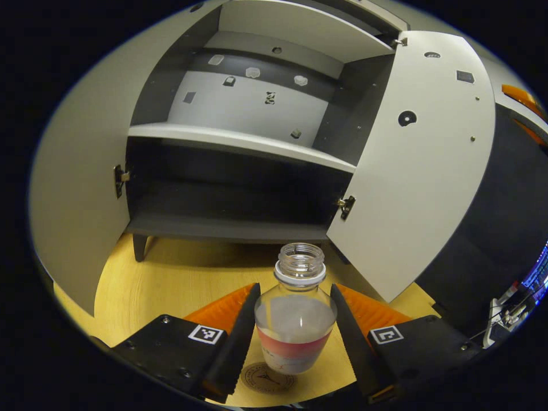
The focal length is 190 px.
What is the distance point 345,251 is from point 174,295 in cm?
34.5

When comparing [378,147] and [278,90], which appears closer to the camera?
[378,147]

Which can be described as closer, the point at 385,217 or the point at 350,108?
the point at 385,217

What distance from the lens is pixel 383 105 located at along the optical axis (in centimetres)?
28.5

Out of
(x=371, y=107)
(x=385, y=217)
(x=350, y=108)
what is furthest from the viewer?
(x=350, y=108)

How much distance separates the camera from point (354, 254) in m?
0.303

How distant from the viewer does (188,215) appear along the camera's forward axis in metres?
0.333

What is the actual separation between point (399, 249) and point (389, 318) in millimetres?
194

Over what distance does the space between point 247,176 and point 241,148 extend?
0.309 feet

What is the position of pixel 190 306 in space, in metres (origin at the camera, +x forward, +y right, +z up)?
(0.256, -0.156, -0.202)

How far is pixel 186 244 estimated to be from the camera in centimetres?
39.9

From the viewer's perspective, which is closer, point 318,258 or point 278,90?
point 318,258

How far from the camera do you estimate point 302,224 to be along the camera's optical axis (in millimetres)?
403

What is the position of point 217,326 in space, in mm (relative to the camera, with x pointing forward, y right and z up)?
(78, -35, -76)

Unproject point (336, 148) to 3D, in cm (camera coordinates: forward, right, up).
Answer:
(45.2, 16.6, 17.8)

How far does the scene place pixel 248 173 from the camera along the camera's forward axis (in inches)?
20.84

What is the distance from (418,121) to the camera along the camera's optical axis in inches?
8.17

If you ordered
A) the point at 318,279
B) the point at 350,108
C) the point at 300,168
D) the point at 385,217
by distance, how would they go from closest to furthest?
the point at 318,279
the point at 385,217
the point at 350,108
the point at 300,168

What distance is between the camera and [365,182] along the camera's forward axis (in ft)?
1.020

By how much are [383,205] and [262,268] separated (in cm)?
29.2

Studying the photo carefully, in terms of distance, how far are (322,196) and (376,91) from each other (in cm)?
34.7

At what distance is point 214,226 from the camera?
32.6 cm

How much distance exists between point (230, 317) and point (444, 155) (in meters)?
0.326
